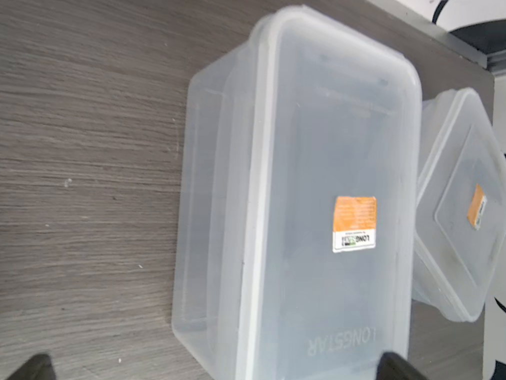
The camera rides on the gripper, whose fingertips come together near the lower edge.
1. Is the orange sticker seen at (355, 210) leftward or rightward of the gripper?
Right
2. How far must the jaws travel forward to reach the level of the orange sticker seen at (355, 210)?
Approximately 110 mm
